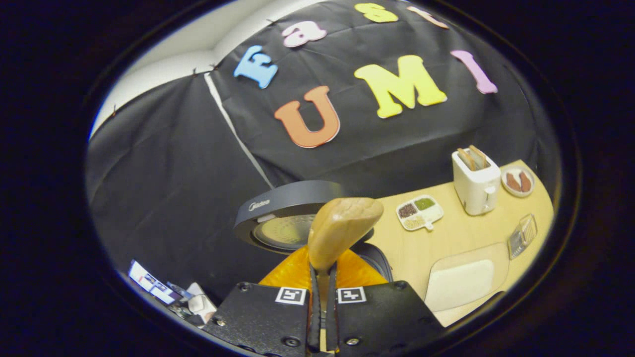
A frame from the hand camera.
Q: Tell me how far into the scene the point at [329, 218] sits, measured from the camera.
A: 7.9 centimeters or so.
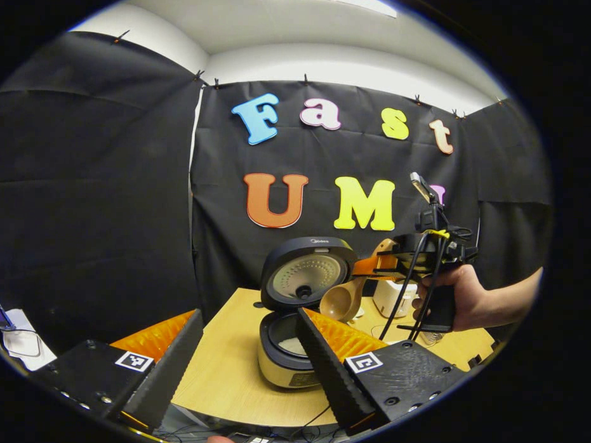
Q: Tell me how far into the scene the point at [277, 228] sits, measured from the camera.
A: 97.9 centimeters or so.
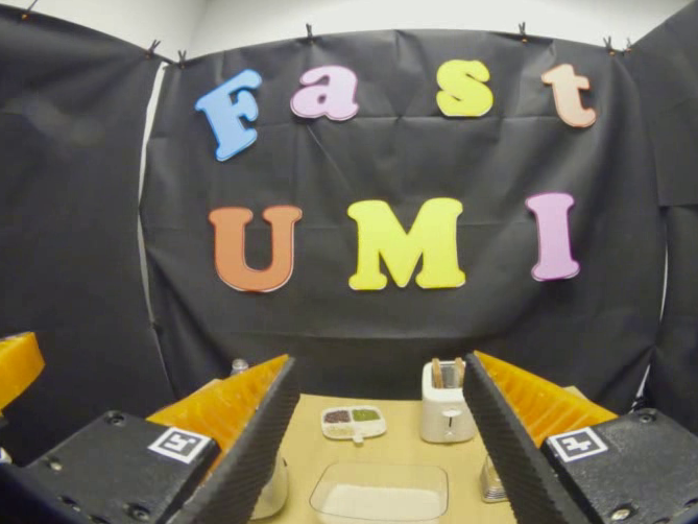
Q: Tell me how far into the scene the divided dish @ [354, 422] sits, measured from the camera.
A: 79.0 centimeters or so.
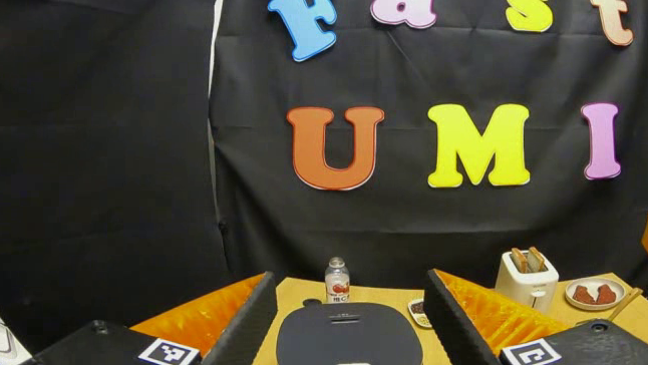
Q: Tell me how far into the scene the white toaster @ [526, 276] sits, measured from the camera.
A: 61.2 centimeters or so.
